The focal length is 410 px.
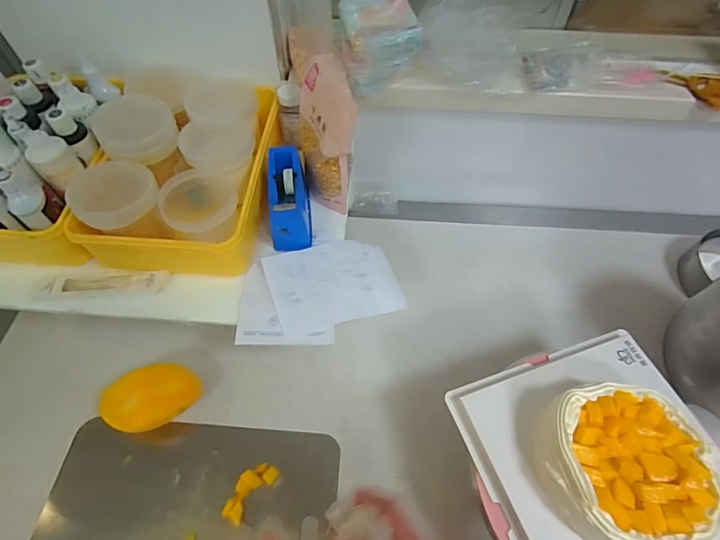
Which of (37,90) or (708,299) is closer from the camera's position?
(708,299)

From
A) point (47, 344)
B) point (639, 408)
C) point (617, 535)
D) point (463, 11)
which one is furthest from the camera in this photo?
point (47, 344)

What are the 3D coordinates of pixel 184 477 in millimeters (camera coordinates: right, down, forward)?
(-250, 296, 585)

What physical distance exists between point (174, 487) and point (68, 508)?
138 millimetres

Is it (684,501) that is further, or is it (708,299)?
(708,299)

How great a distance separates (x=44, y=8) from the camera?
0.652 meters

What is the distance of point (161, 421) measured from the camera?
23.64 inches

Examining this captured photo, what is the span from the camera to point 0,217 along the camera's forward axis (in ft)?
1.790

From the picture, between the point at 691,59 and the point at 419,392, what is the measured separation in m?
0.718

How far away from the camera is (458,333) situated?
28.49 inches

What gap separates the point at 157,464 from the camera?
0.591 m

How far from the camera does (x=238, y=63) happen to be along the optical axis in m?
0.915

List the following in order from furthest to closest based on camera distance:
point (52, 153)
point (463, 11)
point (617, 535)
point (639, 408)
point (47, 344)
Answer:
point (47, 344), point (463, 11), point (52, 153), point (639, 408), point (617, 535)

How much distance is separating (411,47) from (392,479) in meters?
0.616

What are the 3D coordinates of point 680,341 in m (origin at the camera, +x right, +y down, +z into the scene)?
(0.475, 0.107, 0.600)

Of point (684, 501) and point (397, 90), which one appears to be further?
point (397, 90)

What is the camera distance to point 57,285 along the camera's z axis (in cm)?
57.1

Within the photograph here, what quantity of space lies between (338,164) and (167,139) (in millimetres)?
243

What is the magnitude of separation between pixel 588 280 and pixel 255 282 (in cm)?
62.4

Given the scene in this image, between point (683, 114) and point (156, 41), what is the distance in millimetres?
944

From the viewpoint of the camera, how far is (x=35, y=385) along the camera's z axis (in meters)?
0.672

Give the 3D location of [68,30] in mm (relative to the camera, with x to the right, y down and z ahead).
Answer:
(-483, -397, 683)

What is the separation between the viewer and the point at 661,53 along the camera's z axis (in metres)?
0.675
